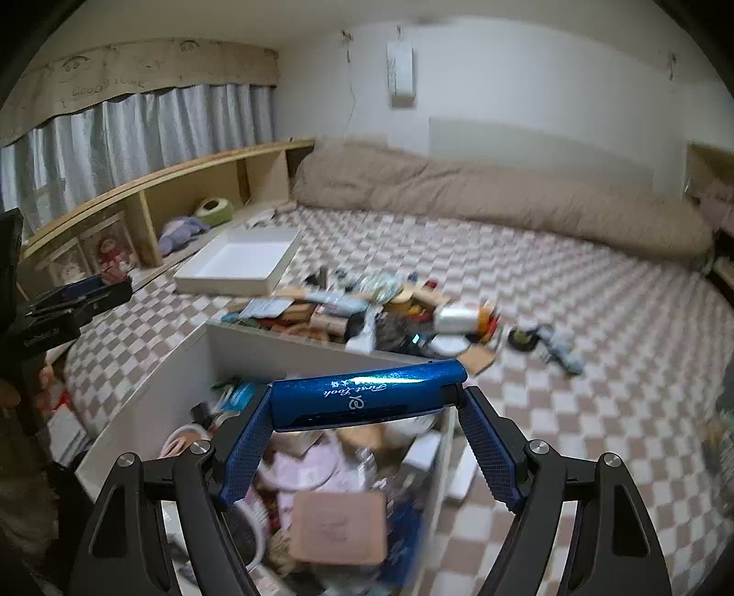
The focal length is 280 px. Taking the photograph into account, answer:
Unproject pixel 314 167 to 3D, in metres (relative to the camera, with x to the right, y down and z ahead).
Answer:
(-0.240, -0.649, 1.106)

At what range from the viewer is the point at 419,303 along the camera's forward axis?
1.714ft

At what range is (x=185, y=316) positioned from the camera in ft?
1.695

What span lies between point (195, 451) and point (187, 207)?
1198mm

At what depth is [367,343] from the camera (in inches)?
16.24

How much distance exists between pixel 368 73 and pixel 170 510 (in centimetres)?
161.6

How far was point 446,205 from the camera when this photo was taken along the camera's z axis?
38.54 inches

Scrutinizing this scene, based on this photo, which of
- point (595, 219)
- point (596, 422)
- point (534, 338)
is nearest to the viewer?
point (596, 422)

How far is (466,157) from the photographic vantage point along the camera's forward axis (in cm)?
110.5

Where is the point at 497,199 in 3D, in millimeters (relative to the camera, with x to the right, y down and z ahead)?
(469, -424, 898)

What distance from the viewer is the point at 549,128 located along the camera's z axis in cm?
86.1

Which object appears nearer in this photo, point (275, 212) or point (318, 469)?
point (318, 469)

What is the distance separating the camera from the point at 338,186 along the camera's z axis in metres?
1.074

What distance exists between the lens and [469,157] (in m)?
1.095

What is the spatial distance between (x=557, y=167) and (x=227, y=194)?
1.524m

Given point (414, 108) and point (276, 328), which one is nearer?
point (276, 328)

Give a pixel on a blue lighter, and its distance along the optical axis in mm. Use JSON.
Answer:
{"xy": [367, 396], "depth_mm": 102}

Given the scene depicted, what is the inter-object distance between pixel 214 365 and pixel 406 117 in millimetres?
1313
